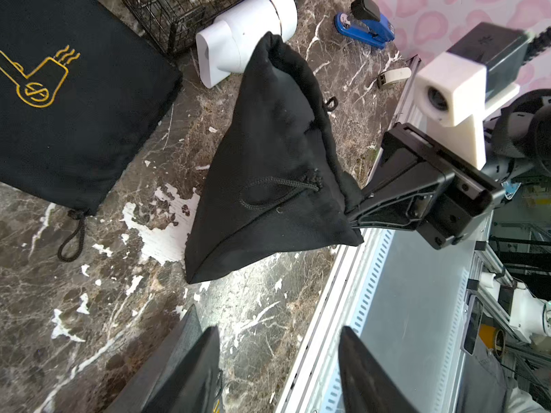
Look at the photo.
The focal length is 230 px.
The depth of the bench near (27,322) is 23.0 centimeters.
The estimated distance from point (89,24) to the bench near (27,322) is 29.9 centimeters.
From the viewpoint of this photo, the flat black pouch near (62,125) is 24.5 centimeters away.
